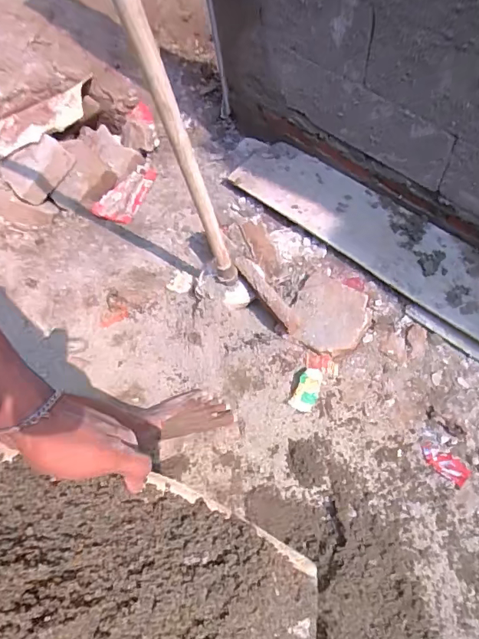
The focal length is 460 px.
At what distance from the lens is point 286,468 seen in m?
1.045

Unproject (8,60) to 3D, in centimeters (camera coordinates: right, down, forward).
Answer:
(-79.0, -89.4, 166.0)

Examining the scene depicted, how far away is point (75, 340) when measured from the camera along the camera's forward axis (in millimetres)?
1231

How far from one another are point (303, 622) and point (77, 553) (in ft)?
0.651

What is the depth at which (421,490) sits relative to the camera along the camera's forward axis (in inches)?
39.30

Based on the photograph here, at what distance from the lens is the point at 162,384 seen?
3.764 feet

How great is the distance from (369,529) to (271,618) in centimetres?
66.7

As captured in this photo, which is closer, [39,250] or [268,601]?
[268,601]

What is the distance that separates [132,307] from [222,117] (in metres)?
0.698

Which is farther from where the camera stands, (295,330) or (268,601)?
(295,330)

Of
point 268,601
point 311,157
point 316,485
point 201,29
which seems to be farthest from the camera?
point 201,29

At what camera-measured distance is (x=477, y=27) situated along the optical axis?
30.35 inches

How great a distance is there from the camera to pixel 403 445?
104.6cm

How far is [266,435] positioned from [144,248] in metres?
0.648

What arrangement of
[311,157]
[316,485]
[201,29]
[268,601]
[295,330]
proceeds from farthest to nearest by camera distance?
1. [201,29]
2. [311,157]
3. [295,330]
4. [316,485]
5. [268,601]

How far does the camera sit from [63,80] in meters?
1.609

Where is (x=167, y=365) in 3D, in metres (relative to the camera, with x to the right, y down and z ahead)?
(-0.175, 0.114, 1.170)

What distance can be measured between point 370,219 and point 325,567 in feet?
2.891

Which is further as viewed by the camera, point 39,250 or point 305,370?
point 39,250

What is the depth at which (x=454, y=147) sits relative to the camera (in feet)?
3.268

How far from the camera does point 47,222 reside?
1436 millimetres

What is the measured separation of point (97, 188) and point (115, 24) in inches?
23.02

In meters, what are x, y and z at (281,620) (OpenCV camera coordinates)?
(0.036, 0.250, 0.388)
